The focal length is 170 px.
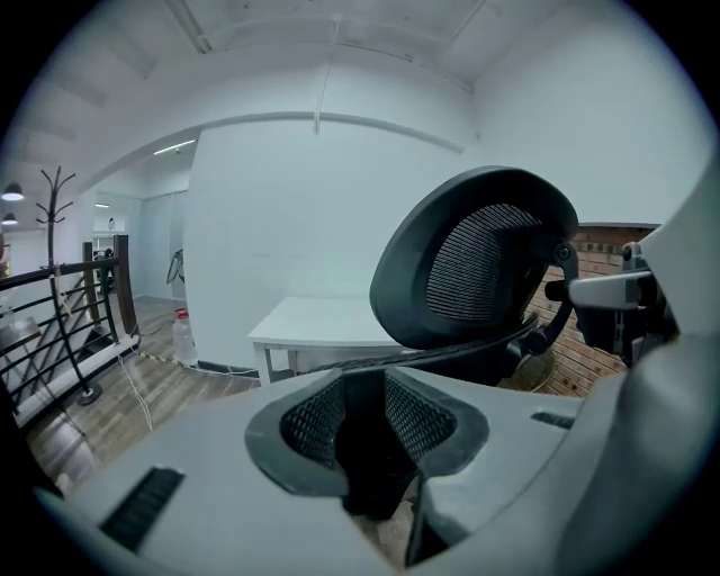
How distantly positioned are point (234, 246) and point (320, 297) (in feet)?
2.48

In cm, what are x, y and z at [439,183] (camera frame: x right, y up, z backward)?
(64.5, 84.8, -120.6)

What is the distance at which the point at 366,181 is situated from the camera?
3.704ft

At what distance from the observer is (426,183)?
3.913 feet

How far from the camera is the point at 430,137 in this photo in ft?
3.60

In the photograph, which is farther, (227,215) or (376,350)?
(227,215)

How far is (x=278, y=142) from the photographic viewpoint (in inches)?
38.05

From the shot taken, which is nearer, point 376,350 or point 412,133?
point 376,350

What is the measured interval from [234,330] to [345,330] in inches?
42.47

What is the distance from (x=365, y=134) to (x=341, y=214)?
68.4 centimetres

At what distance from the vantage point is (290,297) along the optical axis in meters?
1.16

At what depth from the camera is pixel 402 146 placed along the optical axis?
110.5 cm

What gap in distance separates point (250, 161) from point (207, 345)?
158.4 centimetres

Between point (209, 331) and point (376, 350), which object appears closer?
point (376, 350)

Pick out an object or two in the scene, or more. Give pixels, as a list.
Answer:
- backrest (484, 271)

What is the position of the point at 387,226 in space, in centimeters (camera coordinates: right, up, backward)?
(19.7, 44.6, -121.8)

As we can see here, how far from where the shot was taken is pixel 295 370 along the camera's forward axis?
4.242ft

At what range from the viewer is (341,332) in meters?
0.73
